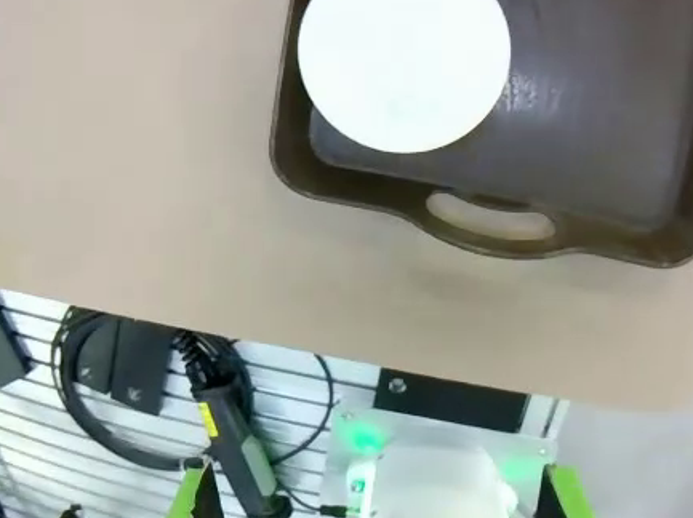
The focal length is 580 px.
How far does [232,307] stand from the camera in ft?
1.357

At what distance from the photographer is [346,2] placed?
293 millimetres

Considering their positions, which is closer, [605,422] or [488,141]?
[488,141]

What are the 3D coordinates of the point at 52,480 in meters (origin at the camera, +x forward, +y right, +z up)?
(0.679, -0.404, -0.290)

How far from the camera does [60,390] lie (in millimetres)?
612

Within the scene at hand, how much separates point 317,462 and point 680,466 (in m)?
1.307

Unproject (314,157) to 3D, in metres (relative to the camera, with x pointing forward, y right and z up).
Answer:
(0.374, -0.021, 0.066)

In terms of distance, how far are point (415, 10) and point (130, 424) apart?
0.551m

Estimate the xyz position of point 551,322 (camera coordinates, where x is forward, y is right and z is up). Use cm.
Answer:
(38.5, 14.2, -4.2)

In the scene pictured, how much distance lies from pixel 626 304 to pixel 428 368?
0.491ft

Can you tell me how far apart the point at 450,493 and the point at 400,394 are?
0.111 m

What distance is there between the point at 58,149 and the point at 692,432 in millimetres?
1612

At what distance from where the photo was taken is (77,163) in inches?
15.71

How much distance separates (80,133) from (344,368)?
332 mm

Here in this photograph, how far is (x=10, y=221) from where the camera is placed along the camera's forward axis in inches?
16.55

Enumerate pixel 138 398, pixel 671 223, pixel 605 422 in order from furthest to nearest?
pixel 605 422 > pixel 138 398 > pixel 671 223

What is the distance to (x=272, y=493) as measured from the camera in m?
0.585

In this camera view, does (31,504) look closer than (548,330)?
No

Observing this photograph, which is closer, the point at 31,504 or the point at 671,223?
the point at 671,223

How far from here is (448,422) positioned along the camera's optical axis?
22.18 inches

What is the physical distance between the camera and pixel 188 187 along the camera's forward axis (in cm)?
39.3

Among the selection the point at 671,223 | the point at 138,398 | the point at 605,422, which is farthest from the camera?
the point at 605,422

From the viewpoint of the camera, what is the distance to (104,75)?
0.379m
